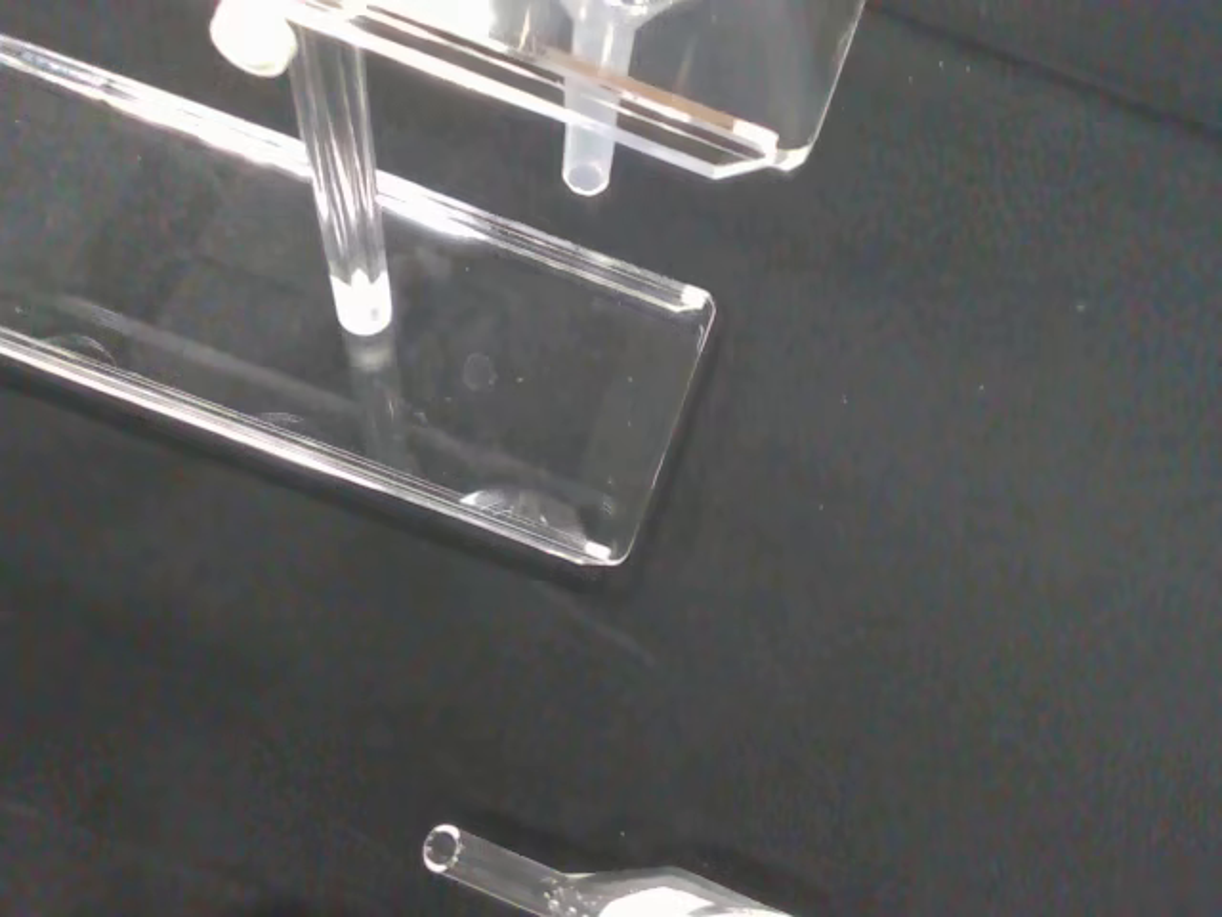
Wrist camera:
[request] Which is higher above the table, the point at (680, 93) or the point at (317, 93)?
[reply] point at (680, 93)
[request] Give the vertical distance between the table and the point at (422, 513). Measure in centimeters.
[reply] 0.0
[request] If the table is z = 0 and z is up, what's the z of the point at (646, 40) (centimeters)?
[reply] 18.2
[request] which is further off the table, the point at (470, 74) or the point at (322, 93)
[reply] point at (470, 74)
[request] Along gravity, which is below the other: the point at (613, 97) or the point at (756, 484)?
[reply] point at (756, 484)
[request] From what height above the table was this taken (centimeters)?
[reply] 32.5
